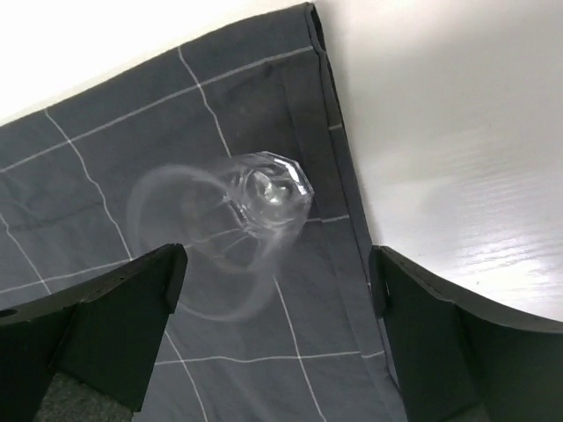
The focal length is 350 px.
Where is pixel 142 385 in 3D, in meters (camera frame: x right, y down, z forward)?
(-0.049, 0.059, 0.115)

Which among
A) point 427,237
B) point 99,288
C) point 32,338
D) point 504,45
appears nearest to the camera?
point 32,338

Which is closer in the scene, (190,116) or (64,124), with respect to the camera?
(190,116)

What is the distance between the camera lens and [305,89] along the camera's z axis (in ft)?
0.536

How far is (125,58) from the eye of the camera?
0.185 metres

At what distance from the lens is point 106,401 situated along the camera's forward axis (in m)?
0.093

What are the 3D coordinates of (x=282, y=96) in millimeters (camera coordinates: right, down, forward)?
(-3, -54, 167)

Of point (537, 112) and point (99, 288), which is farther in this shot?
point (537, 112)

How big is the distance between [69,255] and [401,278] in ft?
0.787

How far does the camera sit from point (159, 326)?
130 mm

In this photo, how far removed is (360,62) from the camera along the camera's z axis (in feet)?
0.521

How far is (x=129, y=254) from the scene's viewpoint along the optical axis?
23.4 centimetres

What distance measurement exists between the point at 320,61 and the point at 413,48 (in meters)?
0.041

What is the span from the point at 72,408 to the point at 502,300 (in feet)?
0.628

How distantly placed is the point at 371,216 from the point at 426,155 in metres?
0.041

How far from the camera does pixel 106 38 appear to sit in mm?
184

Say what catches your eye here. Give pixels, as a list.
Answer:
- glass (255, 207)

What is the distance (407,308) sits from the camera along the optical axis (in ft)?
0.356
